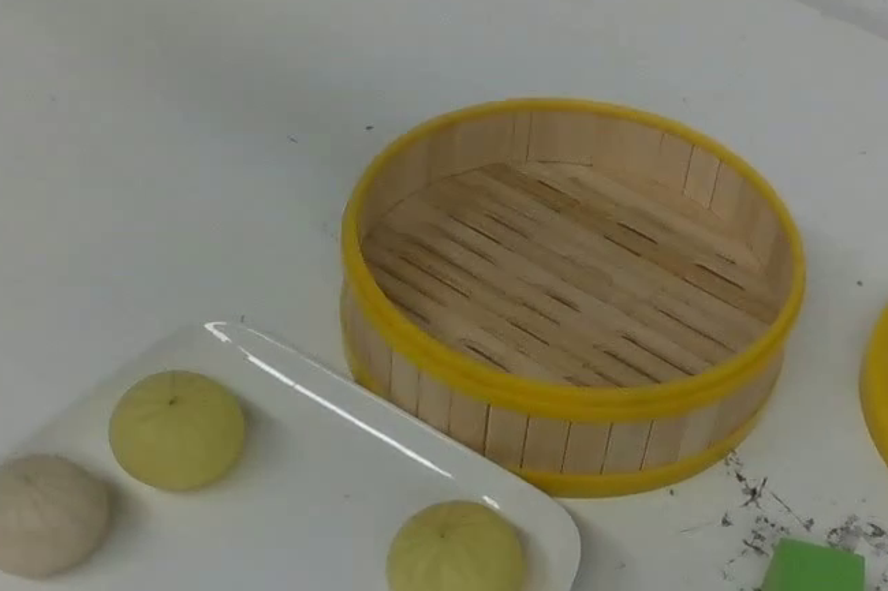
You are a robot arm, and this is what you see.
<question>Please determine how far apart the steamer basket seen at (574, 244) and the off-white bun seen at (40, 507) are.</question>
<answer>29.7 centimetres</answer>
<question>Compare the depth of the steamer basket seen at (574, 244) and the off-white bun seen at (40, 507); which is closer to the camera?</question>
<answer>the off-white bun</answer>
<question>Find the true width of the steamer basket seen at (574, 244).</question>
<answer>22.5 centimetres</answer>
